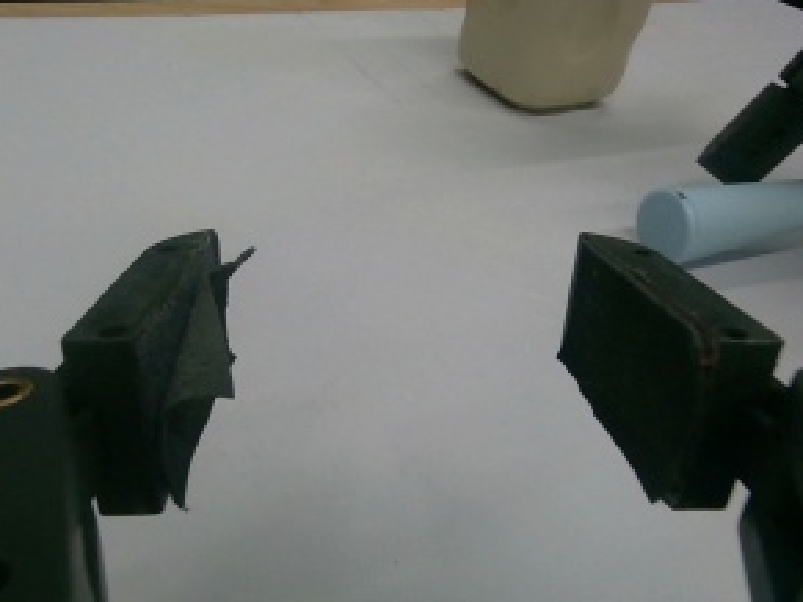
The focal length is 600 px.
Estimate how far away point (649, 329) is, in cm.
8.7
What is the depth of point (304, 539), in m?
0.144
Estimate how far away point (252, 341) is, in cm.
18.8
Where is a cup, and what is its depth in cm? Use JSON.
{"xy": [556, 40], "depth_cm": 31.0}
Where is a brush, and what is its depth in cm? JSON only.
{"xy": [749, 211], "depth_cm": 23.5}
